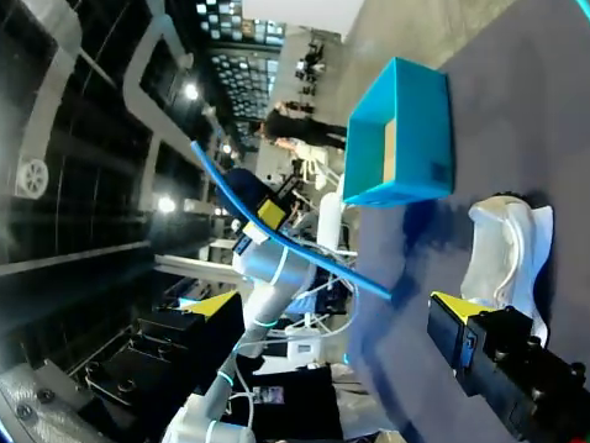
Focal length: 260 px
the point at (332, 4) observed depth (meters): 4.2
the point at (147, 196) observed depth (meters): 5.9
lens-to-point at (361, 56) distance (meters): 3.9
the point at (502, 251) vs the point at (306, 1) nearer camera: point at (502, 251)
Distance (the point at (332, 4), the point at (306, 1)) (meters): 0.6
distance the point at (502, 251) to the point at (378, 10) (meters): 4.7
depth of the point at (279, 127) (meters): 3.3
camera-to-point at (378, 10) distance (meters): 3.1
